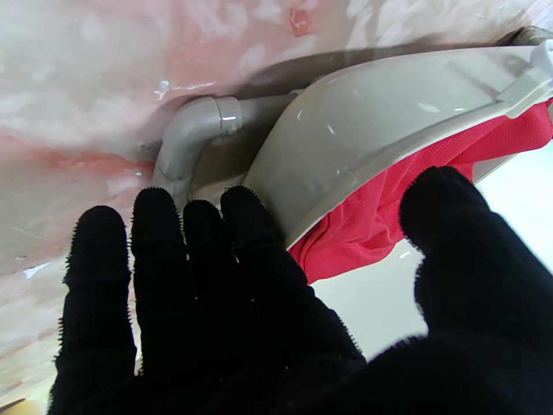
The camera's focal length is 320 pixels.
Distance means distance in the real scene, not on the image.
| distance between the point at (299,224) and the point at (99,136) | 8.7 cm |
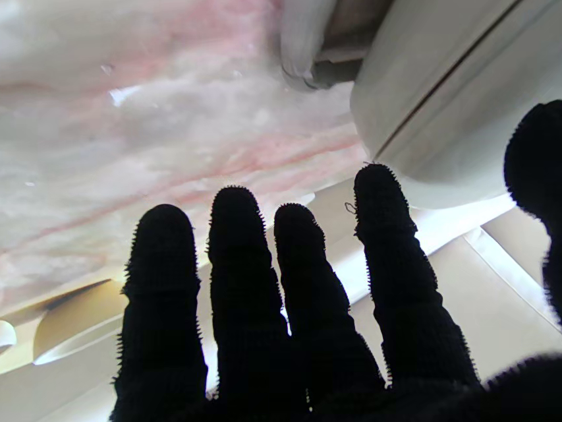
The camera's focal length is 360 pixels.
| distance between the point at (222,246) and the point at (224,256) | 0.4 cm |
